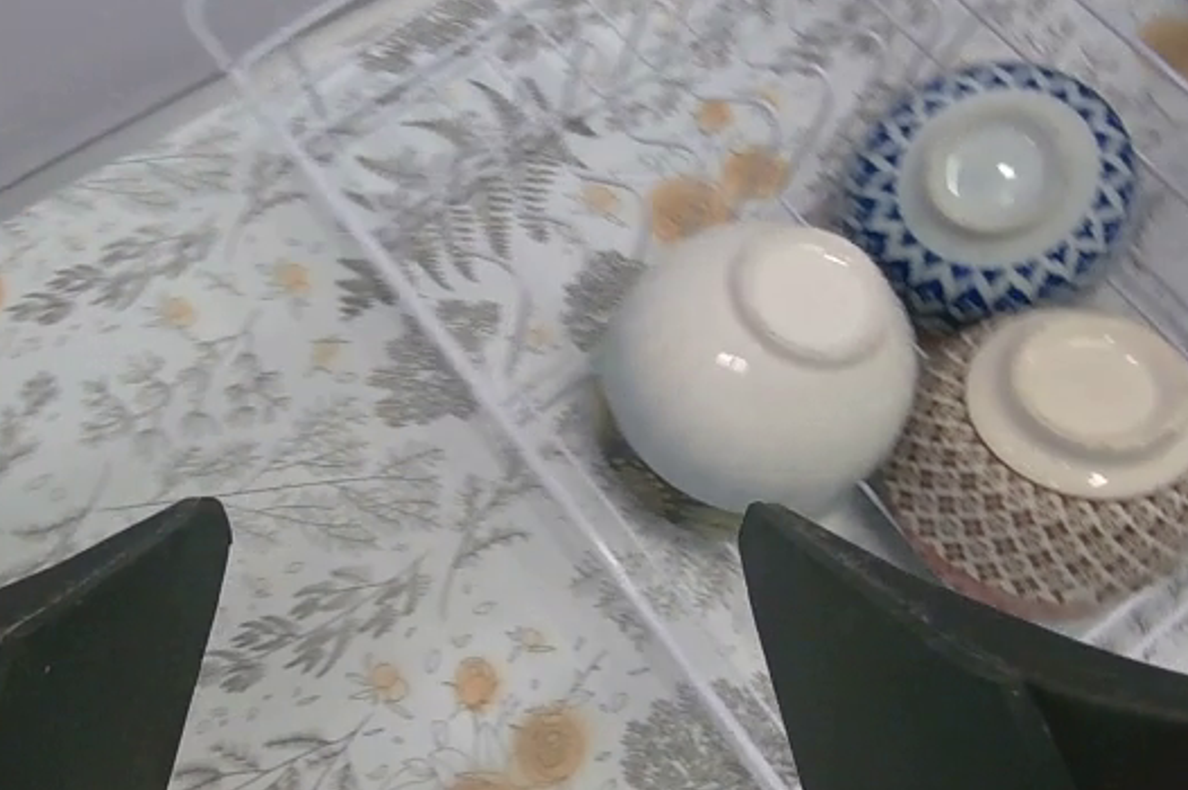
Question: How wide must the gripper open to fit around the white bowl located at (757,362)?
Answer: Approximately 0.104 m

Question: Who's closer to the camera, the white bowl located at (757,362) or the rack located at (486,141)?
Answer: The white bowl

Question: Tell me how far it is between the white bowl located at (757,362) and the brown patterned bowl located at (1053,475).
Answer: Approximately 0.102 m

